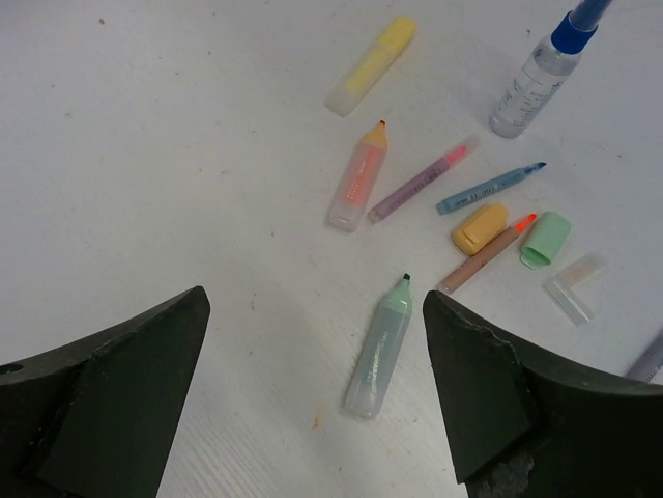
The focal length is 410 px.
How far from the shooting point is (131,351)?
9.3 cm

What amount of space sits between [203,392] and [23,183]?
21.8cm

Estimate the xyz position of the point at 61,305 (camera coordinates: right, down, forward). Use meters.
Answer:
(-0.191, 0.035, 0.283)

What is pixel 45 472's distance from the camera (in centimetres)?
6.9

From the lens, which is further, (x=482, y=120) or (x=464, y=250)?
(x=482, y=120)

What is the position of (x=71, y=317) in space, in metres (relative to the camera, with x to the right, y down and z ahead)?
(-0.182, 0.044, 0.281)

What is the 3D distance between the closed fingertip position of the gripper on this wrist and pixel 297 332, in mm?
144

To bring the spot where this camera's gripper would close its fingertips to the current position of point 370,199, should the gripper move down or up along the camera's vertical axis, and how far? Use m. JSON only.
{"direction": "up", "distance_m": 0.061}

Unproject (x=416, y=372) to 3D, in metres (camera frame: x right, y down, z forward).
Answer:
(0.059, 0.082, 0.283)

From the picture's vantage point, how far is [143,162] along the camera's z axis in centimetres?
32.4

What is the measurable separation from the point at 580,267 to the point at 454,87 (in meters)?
0.190

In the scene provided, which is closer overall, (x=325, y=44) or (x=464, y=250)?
(x=464, y=250)

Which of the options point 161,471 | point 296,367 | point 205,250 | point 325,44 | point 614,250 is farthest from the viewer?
point 325,44

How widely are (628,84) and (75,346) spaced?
19.11 inches

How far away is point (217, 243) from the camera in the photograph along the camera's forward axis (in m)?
0.305

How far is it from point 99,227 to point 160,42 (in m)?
0.185

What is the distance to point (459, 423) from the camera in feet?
0.364

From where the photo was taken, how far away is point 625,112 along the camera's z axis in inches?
14.64

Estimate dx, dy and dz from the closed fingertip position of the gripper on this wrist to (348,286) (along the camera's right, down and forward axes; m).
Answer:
(0.019, 0.007, 0.151)

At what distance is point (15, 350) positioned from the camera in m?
0.271

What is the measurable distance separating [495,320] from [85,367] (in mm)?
280

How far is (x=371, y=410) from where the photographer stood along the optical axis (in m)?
0.263

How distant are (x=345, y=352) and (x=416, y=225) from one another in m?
0.114

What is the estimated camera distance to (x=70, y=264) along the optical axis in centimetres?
29.4

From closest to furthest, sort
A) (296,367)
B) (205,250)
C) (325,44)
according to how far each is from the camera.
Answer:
(296,367) < (205,250) < (325,44)

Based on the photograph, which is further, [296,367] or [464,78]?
[464,78]

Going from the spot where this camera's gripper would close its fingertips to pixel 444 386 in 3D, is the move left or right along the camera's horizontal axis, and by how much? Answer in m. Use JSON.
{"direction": "right", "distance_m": 0.041}
